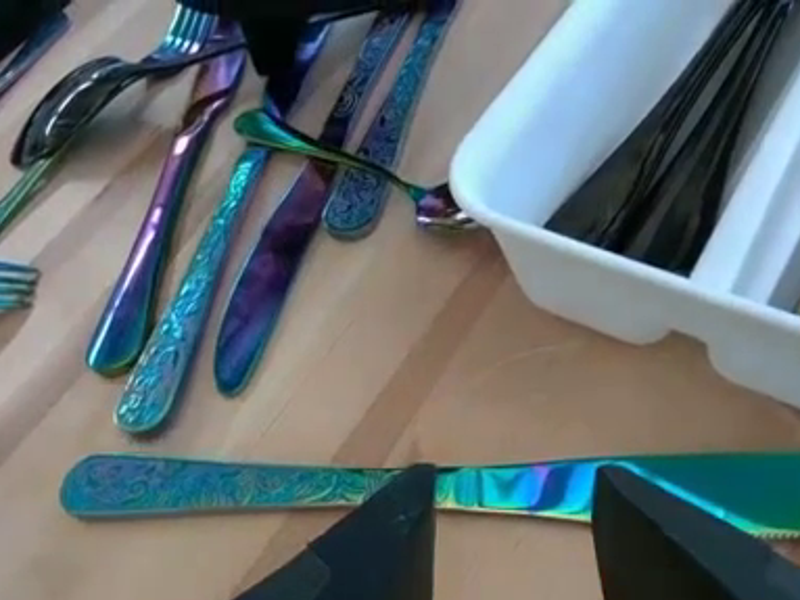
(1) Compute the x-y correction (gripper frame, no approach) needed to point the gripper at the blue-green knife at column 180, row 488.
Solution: left 81 mm, then down 35 mm
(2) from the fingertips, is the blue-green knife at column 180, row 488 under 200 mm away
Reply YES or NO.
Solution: YES
